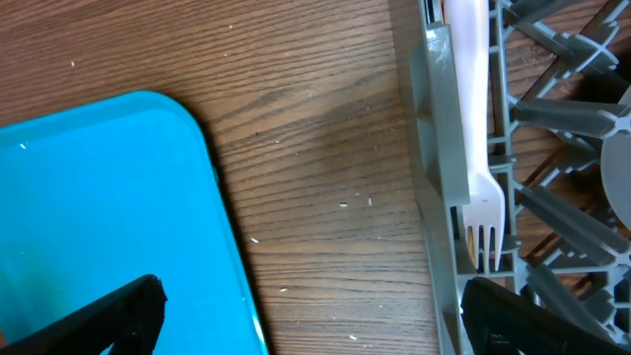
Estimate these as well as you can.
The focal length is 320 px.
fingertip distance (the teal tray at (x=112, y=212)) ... 26.5 centimetres.
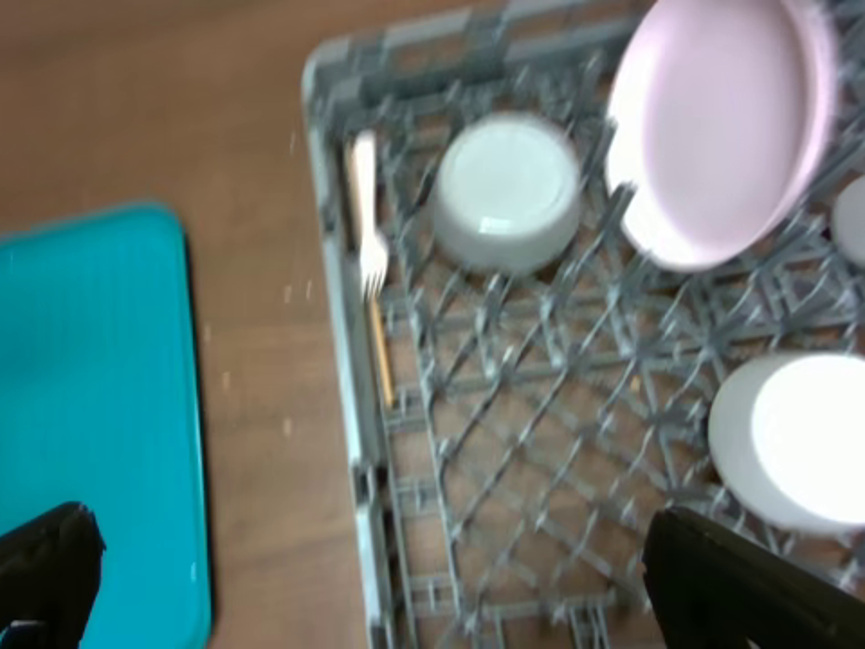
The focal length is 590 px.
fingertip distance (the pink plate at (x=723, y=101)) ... 39.2 centimetres.
